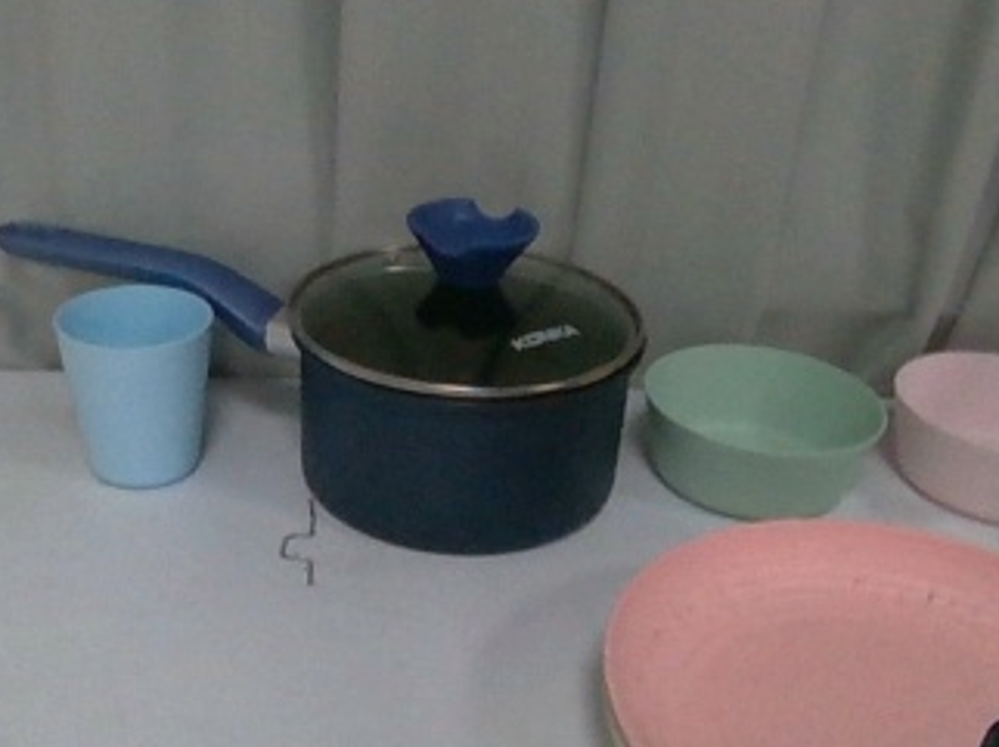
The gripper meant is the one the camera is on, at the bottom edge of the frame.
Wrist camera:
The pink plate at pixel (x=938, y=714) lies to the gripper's right.
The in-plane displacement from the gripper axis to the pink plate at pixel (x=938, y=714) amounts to 22.4 cm to the right and 24.7 cm down.
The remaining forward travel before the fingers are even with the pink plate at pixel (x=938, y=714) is 28.4 cm.
